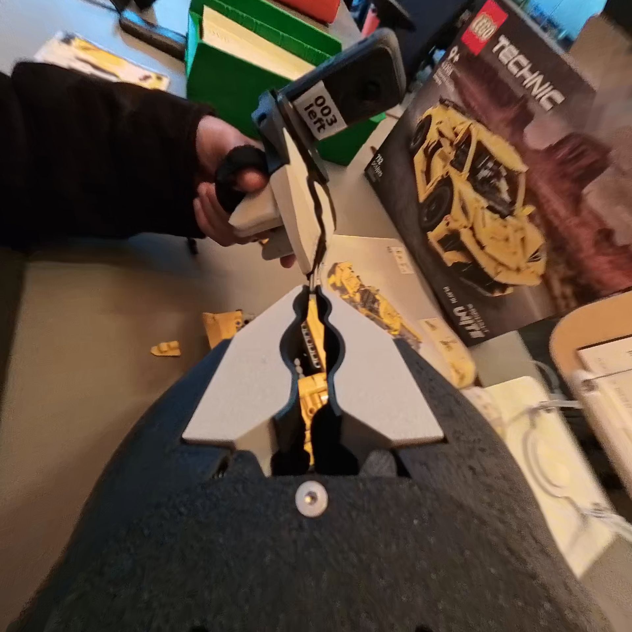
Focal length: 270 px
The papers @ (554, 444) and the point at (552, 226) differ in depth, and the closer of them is the point at (552, 226).
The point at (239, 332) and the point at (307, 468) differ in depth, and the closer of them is the point at (239, 332).
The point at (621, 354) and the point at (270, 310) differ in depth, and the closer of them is the point at (270, 310).
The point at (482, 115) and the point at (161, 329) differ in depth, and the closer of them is the point at (161, 329).
